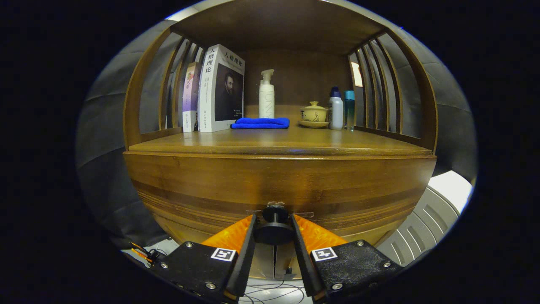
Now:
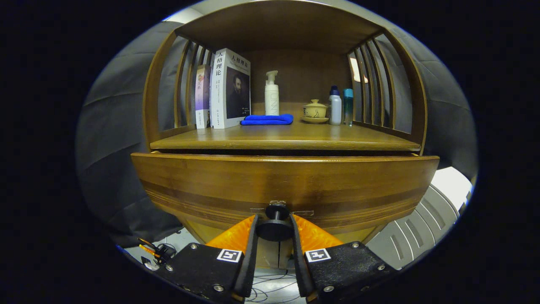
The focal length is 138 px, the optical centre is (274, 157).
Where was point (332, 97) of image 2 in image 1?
[333, 99]
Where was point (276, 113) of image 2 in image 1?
[271, 116]
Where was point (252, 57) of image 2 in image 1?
[248, 57]
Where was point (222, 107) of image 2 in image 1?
[210, 108]
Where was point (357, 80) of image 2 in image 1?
[359, 82]
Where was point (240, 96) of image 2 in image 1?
[232, 97]
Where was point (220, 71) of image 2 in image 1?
[210, 68]
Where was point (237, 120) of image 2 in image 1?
[227, 123]
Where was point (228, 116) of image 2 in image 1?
[216, 118]
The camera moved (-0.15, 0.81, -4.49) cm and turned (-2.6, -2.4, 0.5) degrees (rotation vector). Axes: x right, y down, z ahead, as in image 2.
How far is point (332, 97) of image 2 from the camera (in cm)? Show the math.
Same point in image 1: (333, 99)
Lens distortion: too large to triangulate
Estimated depth ≈ 35.1 cm
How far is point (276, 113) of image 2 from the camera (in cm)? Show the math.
Same point in image 1: (271, 116)
Lens distortion: too large to triangulate
Estimated depth ≈ 40.9 cm
